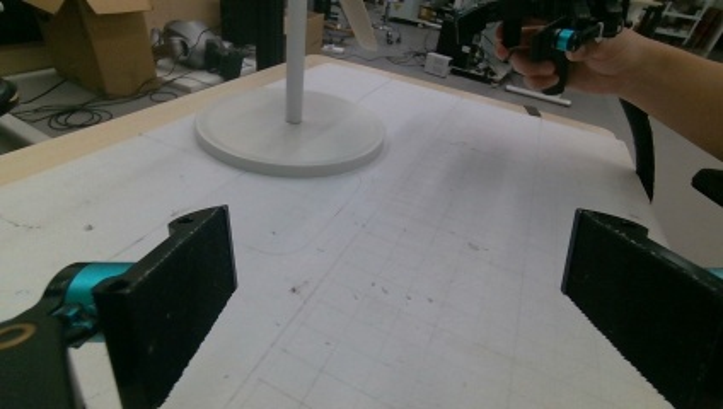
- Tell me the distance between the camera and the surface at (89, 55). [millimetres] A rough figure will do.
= 1741
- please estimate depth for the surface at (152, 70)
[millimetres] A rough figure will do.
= 1972
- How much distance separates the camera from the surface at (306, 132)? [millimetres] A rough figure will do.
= 404
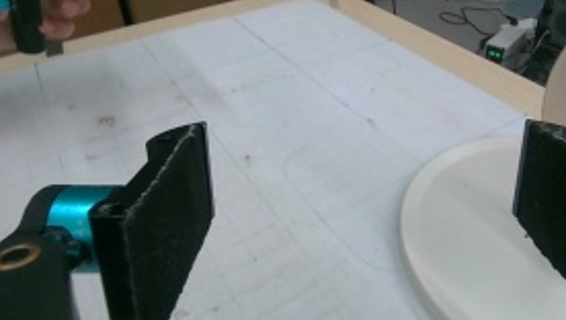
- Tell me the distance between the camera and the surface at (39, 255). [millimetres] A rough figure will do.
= 62
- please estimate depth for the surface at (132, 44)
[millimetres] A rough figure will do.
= 577
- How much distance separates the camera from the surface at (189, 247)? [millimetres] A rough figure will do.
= 91
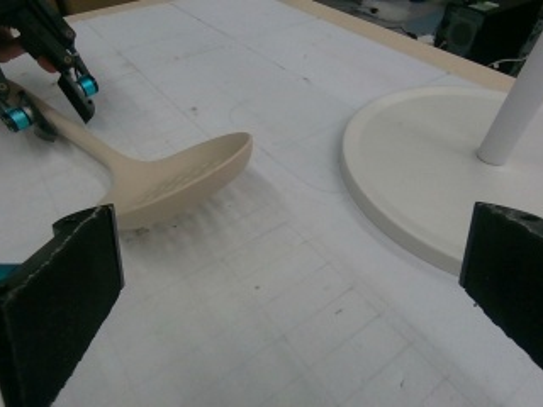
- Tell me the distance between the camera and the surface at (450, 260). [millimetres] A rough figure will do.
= 207
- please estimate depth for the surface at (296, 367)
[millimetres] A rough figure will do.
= 173
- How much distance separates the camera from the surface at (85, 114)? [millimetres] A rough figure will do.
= 294
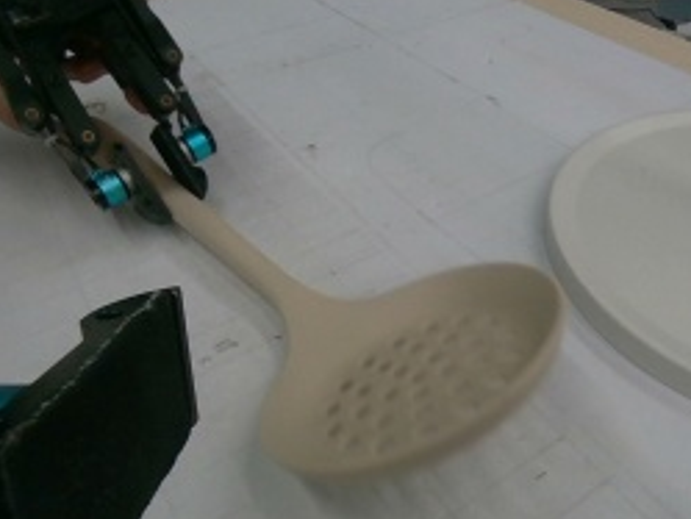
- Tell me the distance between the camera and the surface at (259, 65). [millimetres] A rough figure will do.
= 439
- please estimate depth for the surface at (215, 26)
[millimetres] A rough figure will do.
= 499
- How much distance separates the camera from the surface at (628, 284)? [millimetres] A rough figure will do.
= 229
